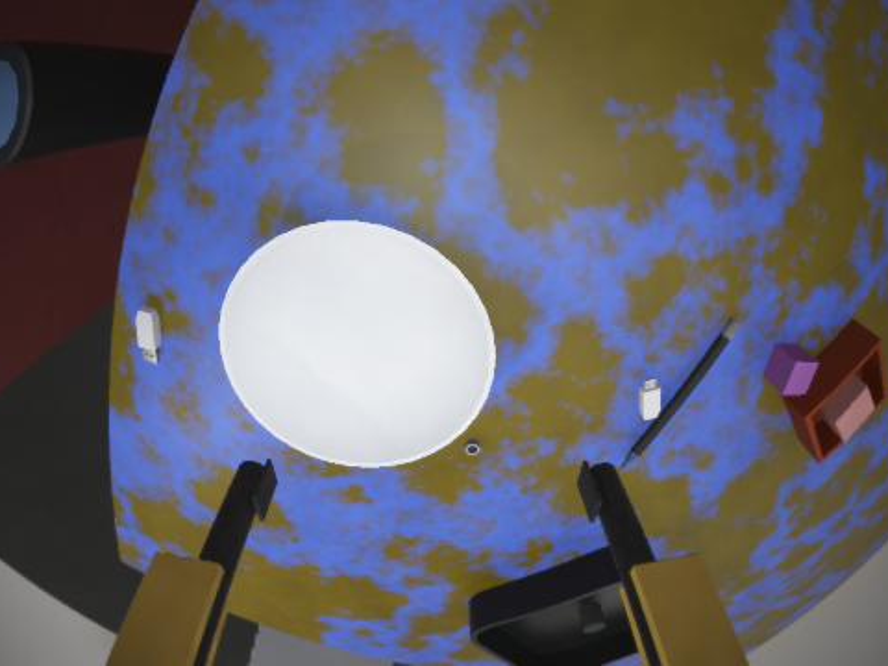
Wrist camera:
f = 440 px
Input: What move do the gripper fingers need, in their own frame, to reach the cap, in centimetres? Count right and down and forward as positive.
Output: [16.9, 33.9, 10.2]
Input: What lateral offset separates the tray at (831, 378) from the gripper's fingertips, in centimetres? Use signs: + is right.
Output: 30.4
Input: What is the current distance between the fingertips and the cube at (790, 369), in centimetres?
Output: 26.8
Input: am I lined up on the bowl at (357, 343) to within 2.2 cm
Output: No
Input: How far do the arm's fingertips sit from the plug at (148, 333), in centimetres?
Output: 21.7
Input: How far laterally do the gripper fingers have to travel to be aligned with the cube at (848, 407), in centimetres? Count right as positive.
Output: 32.4
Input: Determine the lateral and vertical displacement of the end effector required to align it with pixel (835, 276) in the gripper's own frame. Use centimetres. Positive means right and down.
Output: [30.0, -3.9]
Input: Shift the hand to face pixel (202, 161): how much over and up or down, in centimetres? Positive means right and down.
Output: [-12.4, -9.7]
